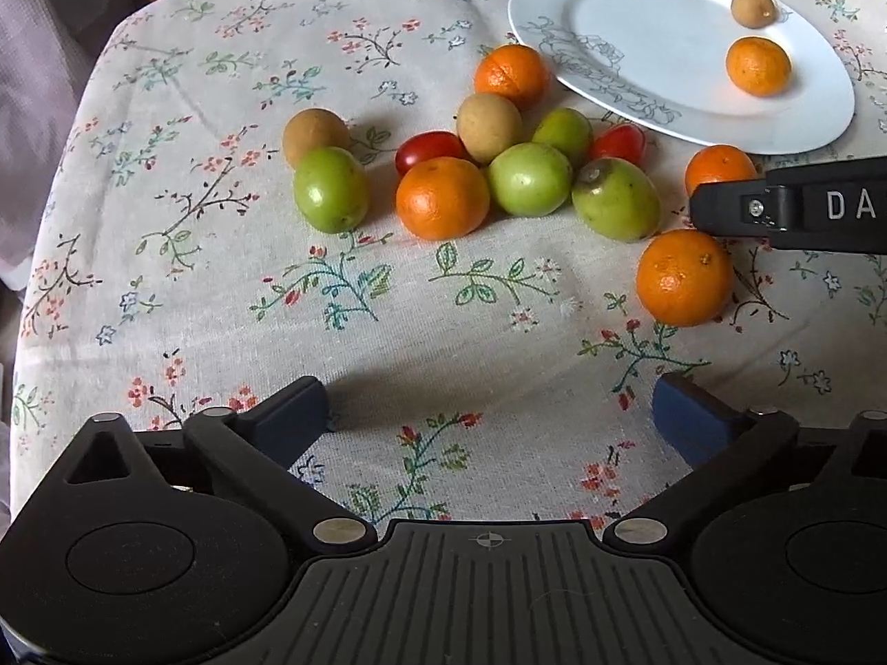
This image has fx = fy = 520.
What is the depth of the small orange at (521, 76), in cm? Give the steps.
Physical size ≈ 3.1 cm
Edges: (482, 61), (547, 87)
Apparent size = √((547 - 482)² + (87 - 61)²) = 70 px
Depth = focal length × physical size / apparent size = 520 × 3.1 / 70 = 23.0 cm
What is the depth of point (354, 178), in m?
0.181
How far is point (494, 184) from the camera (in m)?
0.185
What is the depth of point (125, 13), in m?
0.400
